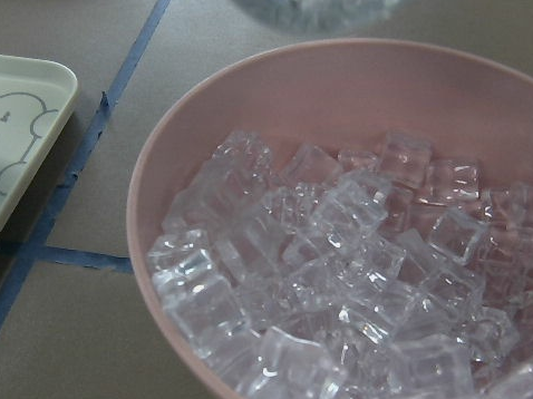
What would you say the width of the ice near (406, 155) is?
Options: 0.022 metres | 0.045 metres
-> 0.022 metres
